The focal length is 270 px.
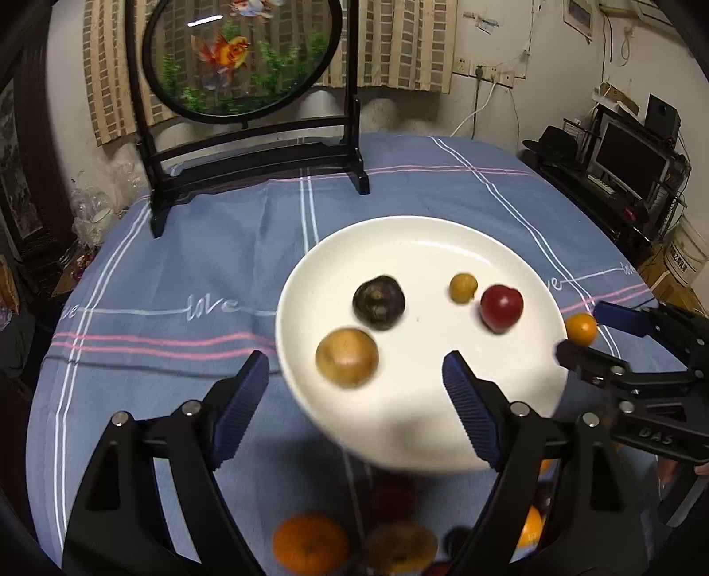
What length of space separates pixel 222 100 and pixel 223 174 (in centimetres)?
12.5

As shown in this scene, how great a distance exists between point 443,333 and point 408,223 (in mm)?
129

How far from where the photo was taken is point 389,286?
0.229 metres

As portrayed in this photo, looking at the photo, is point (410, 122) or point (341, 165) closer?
point (341, 165)

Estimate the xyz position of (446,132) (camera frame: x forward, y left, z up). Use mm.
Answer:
(1021, -402, 652)

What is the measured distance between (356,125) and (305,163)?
0.343 ft

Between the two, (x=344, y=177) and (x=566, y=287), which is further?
(x=344, y=177)

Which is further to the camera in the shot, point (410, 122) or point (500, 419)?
point (410, 122)

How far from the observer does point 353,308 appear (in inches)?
9.05

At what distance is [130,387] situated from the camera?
0.173 metres

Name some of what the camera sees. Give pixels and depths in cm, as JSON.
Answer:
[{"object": "small yellow-green fruit", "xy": [462, 288], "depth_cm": 24.0}, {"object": "tan round fruit", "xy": [347, 357], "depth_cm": 17.9}, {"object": "dark purple fruit", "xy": [378, 302], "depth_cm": 22.1}, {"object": "black stand", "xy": [251, 163], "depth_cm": 38.9}, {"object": "small orange fruit", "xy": [581, 329], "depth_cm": 20.0}, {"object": "white plate", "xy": [399, 248], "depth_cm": 28.8}]

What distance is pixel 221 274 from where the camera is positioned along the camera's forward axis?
0.268 metres

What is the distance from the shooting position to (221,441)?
63mm

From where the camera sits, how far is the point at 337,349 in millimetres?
181

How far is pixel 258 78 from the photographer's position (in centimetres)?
29.8

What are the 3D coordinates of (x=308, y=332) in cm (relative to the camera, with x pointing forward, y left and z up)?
(21.5, 3.7, -4.1)

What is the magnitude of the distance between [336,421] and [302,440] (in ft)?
0.112

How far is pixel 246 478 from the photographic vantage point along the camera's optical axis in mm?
142
